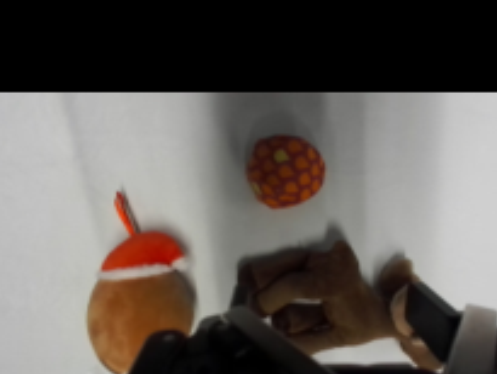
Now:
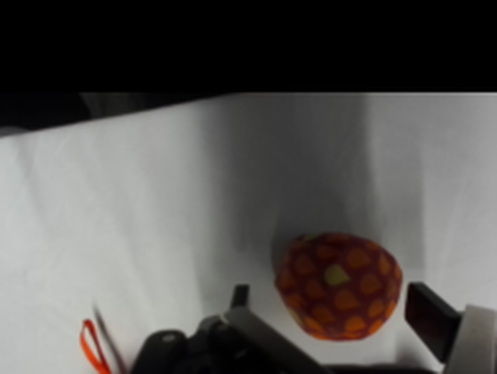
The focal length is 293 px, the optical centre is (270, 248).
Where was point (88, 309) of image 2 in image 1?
[117, 186]
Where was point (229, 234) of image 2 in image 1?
[216, 136]
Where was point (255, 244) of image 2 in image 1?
[234, 144]
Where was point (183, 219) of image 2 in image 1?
[185, 123]
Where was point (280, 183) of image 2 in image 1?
[252, 101]
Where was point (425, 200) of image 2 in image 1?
[349, 119]
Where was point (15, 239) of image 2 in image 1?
[67, 131]
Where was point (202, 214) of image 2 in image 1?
[198, 121]
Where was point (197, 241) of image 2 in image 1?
[195, 140]
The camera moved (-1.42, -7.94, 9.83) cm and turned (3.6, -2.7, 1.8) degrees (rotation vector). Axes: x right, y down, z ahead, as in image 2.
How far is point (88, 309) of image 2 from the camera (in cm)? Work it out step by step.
Match in image 1: (117, 186)
Lens distortion: small
Corrected for the turn = (117, 186) rotated by (-3.6, 2.7, -1.8) degrees = (134, 211)
Parallax in y = 211 − 309 = -98 px
Pixels from centre = 211 − 248 = -37 px
Depth = (focal length × move down − pixels from centre × move ahead) / parallax = (293 × (-7.94) − (-37) × 9.83) / (-98) = (-2326.42 − (-363.71)) / (-98) = -1962.71 / (-98) = 20.0 cm
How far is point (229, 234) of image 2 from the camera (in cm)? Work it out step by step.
Match in image 1: (216, 136)
Lens distortion: small
Corrected for the turn = (216, 136) rotated by (-3.6, 2.7, -1.8) degrees = (228, 159)
Parallax in y = 159 − 234 = -75 px
Pixels from centre = 159 − 248 = -89 px
Depth = (focal length × move down − pixels from centre × move ahead) / parallax = (293 × (-7.94) − (-89) × 9.83) / (-75) = (-2326.42 − (-874.87)) / (-75) = -1451.55 / (-75) = 19.4 cm
